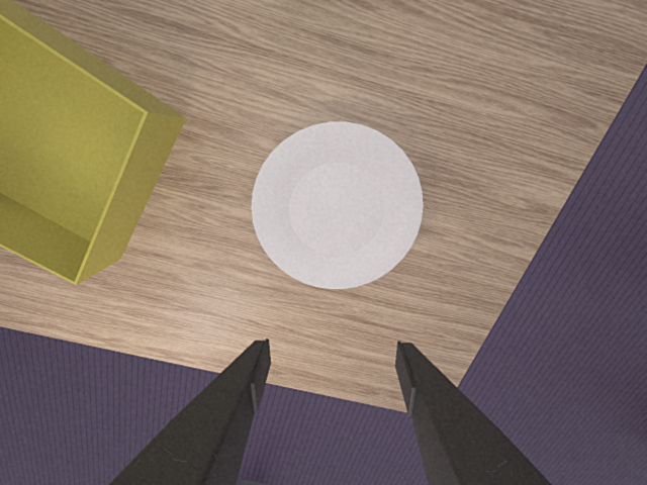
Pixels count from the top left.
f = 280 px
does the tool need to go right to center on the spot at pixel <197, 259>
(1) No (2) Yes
1
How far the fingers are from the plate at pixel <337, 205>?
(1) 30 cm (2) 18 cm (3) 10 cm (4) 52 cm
1
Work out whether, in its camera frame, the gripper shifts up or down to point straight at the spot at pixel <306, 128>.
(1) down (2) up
2
